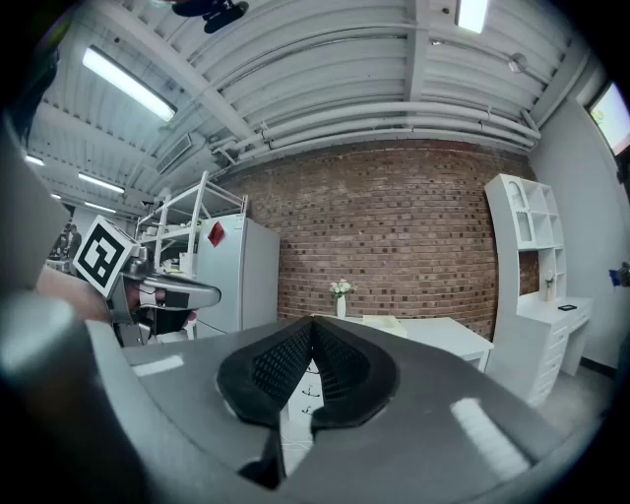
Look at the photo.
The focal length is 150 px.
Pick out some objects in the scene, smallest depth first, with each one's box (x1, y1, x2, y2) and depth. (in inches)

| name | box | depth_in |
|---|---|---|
| white refrigerator | [196, 215, 280, 338] | 38.3 |
| small vase | [337, 295, 346, 319] | 47.3 |
| white metal shelf | [136, 171, 248, 268] | 57.9 |

